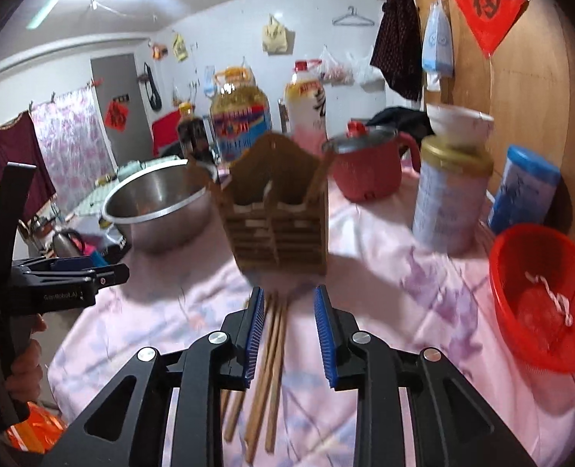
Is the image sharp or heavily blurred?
Fairly sharp overall.
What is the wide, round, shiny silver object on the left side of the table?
It is a large metal bowl or basin.
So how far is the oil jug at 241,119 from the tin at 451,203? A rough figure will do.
about 52 centimeters
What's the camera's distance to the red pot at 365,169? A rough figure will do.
about 42 centimeters
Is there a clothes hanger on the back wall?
Yes, there is.
